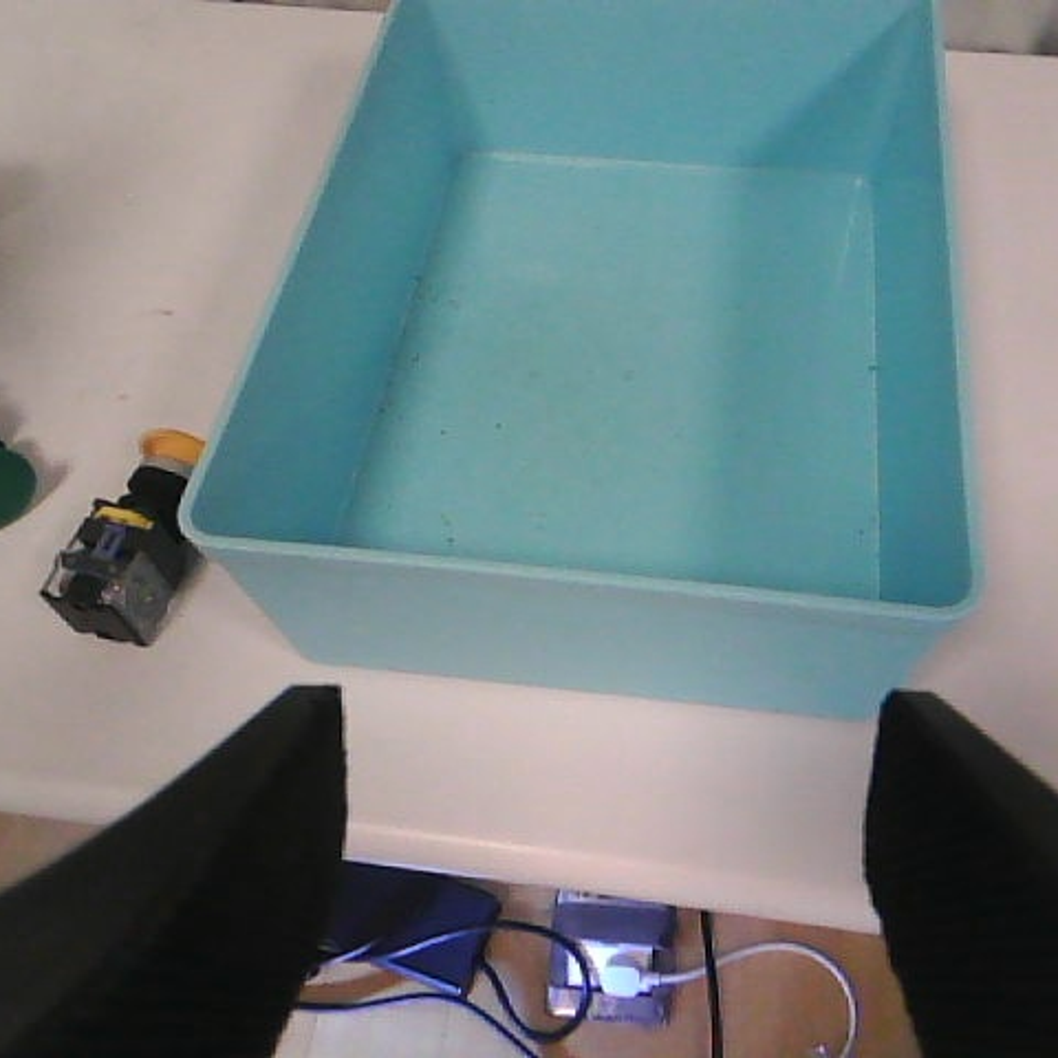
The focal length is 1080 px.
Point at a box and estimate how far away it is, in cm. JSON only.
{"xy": [596, 406], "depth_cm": 47.4}
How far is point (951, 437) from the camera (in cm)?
35.3
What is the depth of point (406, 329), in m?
0.50
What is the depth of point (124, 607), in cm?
39.4
